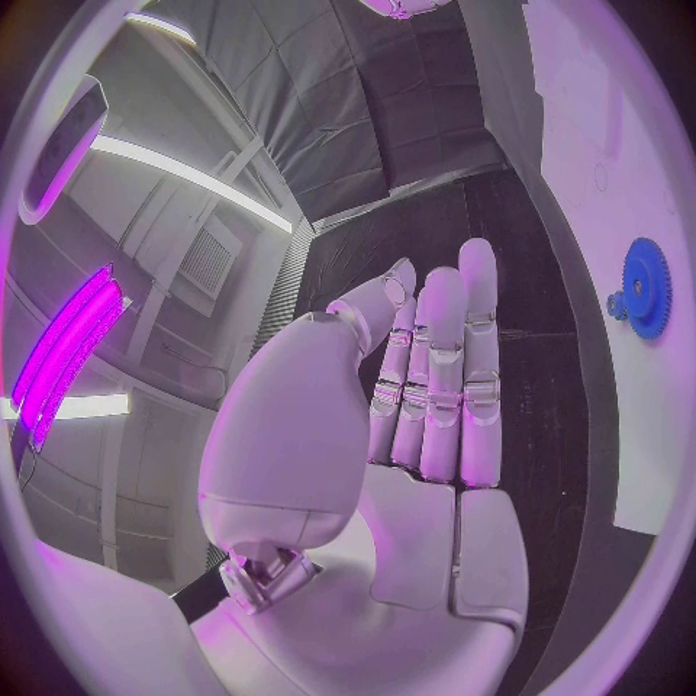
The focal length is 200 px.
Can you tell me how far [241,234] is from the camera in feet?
5.712

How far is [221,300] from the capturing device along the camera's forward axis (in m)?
1.556

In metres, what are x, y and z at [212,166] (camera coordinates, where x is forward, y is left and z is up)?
(1.306, 1.360, 1.439)

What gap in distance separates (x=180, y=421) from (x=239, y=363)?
2.091 ft

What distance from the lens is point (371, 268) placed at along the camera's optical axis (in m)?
0.924

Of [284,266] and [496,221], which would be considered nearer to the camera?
[496,221]

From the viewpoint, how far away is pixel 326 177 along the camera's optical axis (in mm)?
1019

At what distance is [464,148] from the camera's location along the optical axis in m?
0.723

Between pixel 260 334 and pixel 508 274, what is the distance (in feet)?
4.589

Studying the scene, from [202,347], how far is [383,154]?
5.748 feet

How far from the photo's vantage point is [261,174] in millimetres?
1931

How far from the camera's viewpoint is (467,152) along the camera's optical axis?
2.410 ft

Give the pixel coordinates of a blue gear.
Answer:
(645, 286)

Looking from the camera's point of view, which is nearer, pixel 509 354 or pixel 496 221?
pixel 509 354

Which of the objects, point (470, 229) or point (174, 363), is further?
point (174, 363)

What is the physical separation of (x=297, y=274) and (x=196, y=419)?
1181 millimetres

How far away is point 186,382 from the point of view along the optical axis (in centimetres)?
121.1

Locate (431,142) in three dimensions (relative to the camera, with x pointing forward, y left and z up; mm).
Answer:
(755, -416, 863)
